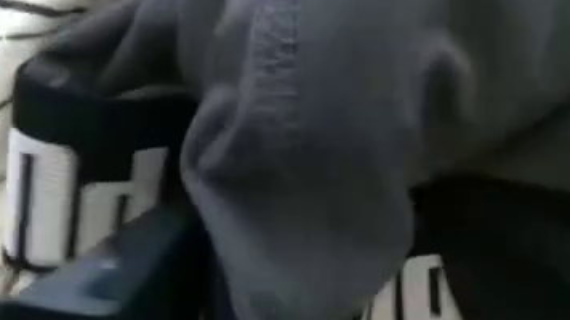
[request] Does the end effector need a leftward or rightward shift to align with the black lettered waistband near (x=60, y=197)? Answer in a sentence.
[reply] To line up with the black lettered waistband near (x=60, y=197), the gripper must shift left.
